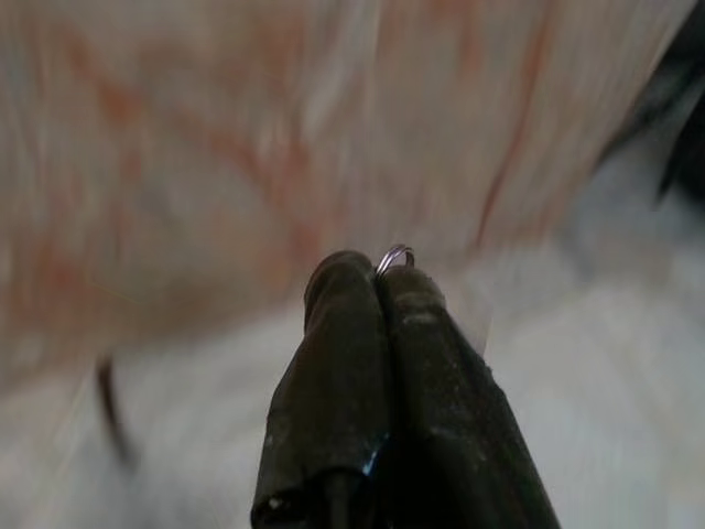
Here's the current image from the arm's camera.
Q: Compute the norm of the vector from the surface at x=273, y=164 to the surface at x=574, y=147. I need it in centimeters.
A: around 37.1 cm
Q: Compute the norm of the vector from the surface at x=52, y=32 to the surface at x=303, y=347. I need it in centimeters.
A: around 28.3 cm
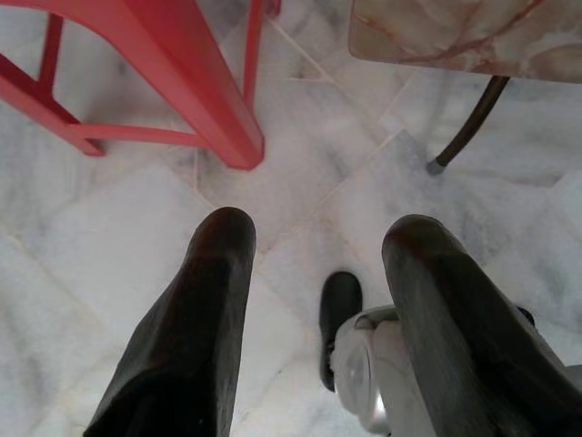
Q: Compute the norm of the vector from the floor at x=300, y=182 to the surface at x=352, y=218. I need it in centimeters.
A: around 11.2 cm
Q: Compute the norm of the vector from the surface at x=491, y=96 to the red stool at x=205, y=86. I need it in centimeters.
A: around 38.2 cm
